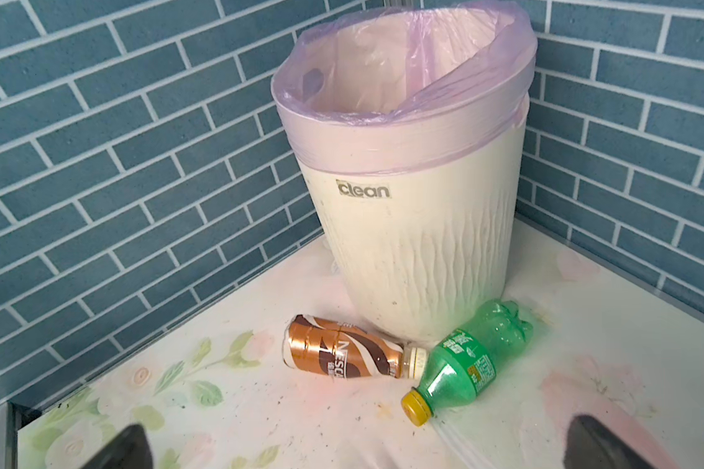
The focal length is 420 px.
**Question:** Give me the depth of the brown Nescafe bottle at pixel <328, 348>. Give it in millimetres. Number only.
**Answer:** 477

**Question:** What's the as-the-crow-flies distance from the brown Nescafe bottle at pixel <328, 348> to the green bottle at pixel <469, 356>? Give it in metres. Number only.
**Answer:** 0.154

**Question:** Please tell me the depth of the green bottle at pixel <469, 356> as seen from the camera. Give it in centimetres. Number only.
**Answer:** 43.2

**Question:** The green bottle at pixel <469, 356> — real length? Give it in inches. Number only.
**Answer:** 6.4

